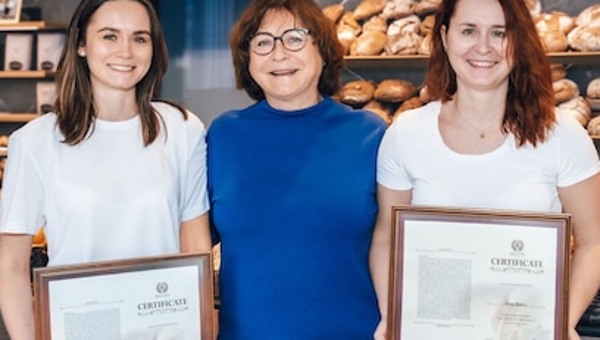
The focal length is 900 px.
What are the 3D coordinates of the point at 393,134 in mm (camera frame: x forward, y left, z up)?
(1822, -189, 71)

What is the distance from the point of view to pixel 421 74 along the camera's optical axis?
5.54 meters

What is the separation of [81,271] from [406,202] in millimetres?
647

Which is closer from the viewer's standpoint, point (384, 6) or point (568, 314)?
point (568, 314)

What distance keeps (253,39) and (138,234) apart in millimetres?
467

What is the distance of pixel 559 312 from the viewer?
1656 millimetres

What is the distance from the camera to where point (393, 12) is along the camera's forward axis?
17.1 ft

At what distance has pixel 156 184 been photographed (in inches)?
70.6

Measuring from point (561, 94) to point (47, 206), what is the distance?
3611 millimetres

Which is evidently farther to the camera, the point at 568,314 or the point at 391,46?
the point at 391,46

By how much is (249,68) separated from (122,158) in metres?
0.34

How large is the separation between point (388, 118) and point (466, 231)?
3.21 m

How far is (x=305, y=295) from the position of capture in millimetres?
1818

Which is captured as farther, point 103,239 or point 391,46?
point 391,46

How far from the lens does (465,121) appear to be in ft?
5.85

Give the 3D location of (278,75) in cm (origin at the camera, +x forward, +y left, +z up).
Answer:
(186, 4, 19)

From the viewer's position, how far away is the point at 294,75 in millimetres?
1856

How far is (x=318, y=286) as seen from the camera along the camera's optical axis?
182cm

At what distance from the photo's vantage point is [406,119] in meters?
1.82

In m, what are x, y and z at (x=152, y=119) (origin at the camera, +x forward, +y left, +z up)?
(1.85, 0.30, 0.10)

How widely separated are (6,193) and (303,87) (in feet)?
2.03
